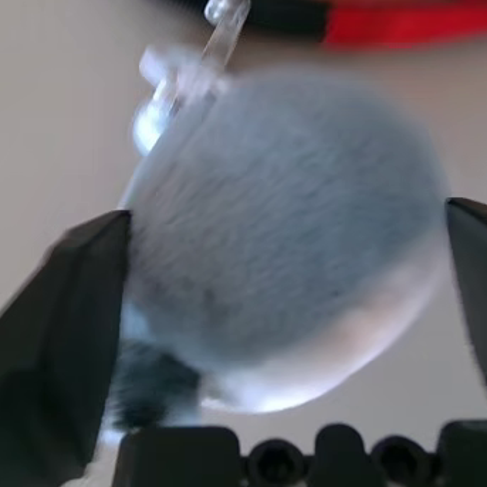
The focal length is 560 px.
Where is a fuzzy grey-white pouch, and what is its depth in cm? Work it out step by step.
Location: (286, 198)
Edge pixels: (131, 243), (436, 267)
Size in the image = √((436 − 131)² + (267 − 243)²) = 306 px
Physical size ≈ 6.7 cm
Distance = focal length × physical size / size in the image = 560 × 6.7 / 306 = 12.3 cm
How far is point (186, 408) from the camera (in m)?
0.113
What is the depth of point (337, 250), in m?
0.119
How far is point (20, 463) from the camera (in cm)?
7.9
